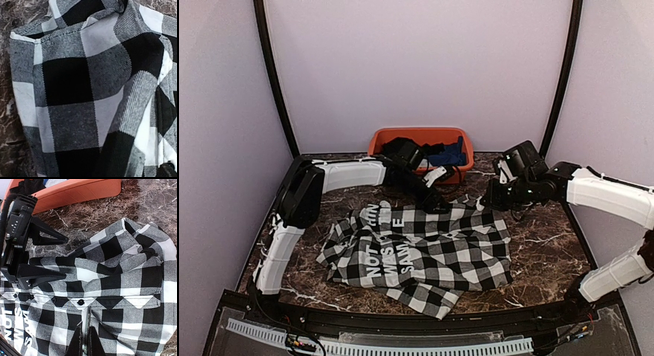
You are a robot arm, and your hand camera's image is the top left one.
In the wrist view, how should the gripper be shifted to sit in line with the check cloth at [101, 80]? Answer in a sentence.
The horizontal and vertical correction to target the check cloth at [101, 80] is 0.006 m right and 0.020 m up.

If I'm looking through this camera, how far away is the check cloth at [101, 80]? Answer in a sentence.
The camera sees the check cloth at [101, 80] at a depth of 0.157 m.

